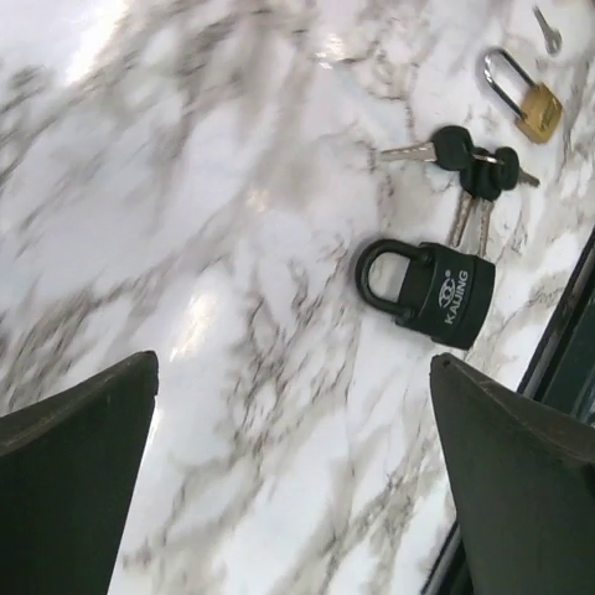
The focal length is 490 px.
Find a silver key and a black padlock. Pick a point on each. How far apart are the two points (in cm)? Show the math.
Silver key: at (552, 34), depth: about 32.0 cm
Black padlock: at (444, 298), depth: about 27.6 cm
Difference in the image plane: about 19.5 cm
Depth difference = 32.0 - 27.6 = 4.4 cm
Distance = sqrt(difference in the image plane^2 + depth difference^2) = sqrt(19.5^2 + 4.4^2) = 20.0 cm
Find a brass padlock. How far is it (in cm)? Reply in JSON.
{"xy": [538, 114], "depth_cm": 31.3}
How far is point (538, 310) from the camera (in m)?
0.36
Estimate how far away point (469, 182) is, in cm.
29.8
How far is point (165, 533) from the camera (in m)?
0.25
